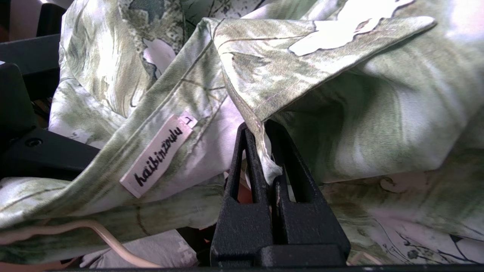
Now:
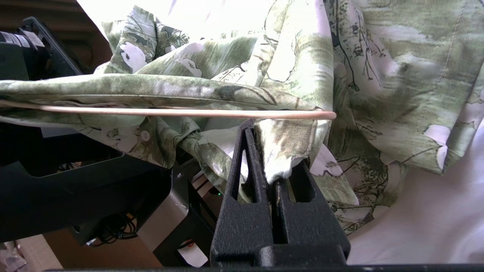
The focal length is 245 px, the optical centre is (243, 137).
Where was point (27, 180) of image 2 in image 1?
out of view
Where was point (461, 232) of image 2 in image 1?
out of view
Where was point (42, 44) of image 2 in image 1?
out of view
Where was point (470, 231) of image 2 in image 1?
out of view
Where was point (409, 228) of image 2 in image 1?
out of view
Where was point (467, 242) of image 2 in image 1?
out of view
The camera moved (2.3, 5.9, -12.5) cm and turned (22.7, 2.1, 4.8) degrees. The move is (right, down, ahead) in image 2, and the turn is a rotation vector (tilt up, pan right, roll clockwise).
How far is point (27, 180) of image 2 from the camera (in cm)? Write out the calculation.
In image 1: out of view, so can't triangulate
Depth by eye ~ 29.6 cm
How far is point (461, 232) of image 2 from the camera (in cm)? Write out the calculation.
In image 1: out of view, so can't triangulate
Depth by eye ~ 22.3 cm
